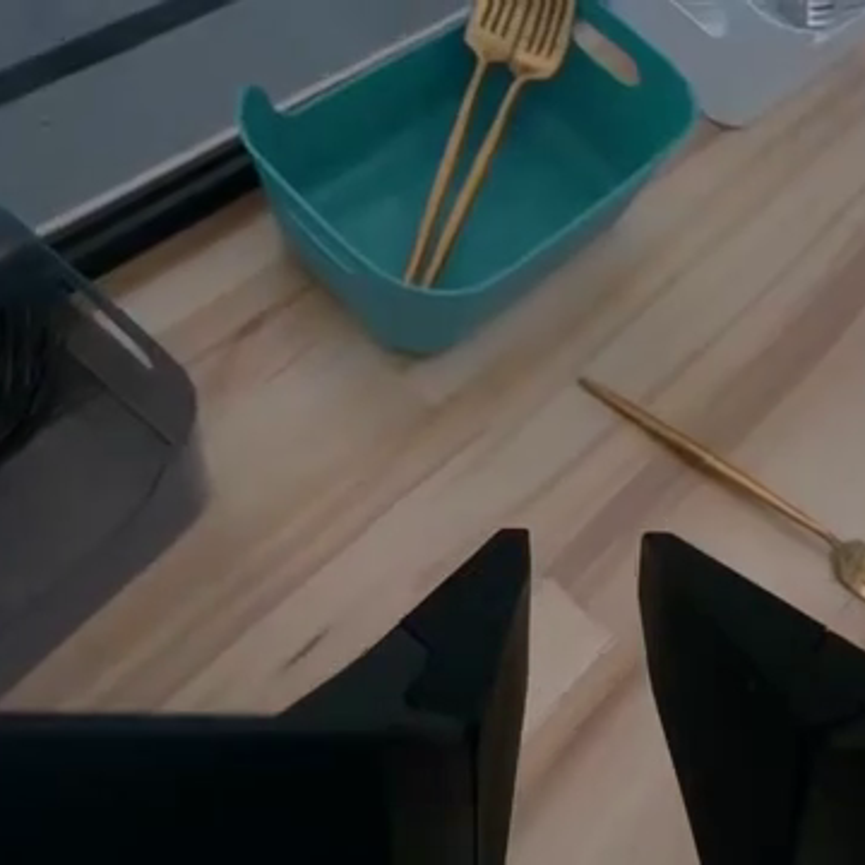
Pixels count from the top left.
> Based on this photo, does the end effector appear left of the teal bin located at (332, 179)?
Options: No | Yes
No
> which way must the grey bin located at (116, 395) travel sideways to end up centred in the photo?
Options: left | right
right
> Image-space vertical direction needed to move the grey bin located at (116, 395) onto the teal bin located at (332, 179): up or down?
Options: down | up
up
